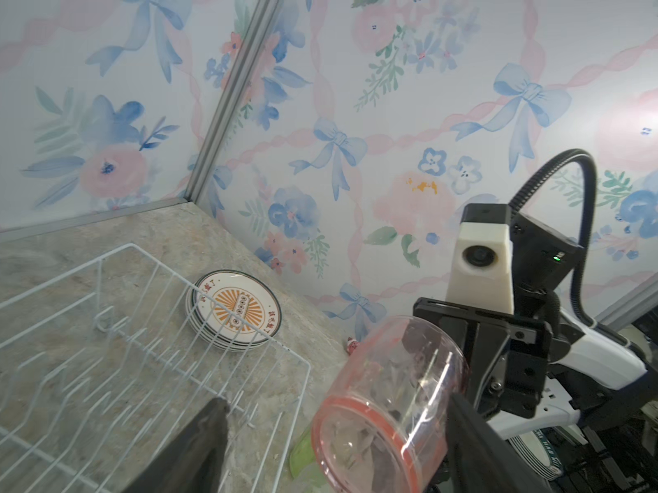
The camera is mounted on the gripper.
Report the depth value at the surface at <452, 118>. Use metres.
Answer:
0.598 metres
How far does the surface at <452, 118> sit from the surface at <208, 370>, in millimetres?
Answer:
665 millimetres
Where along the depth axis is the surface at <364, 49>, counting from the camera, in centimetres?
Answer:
61.6 centimetres
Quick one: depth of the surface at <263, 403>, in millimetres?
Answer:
478 millimetres
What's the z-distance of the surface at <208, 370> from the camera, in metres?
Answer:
0.464 metres
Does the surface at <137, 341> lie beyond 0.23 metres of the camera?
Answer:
yes
